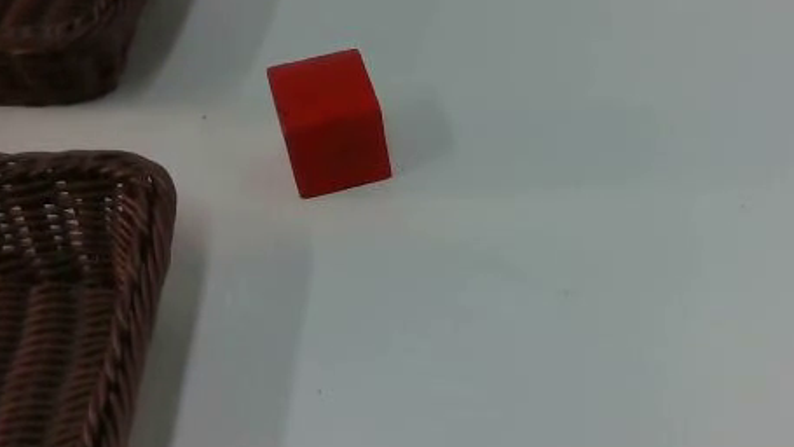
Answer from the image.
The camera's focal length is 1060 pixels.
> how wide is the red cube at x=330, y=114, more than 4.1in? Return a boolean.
false
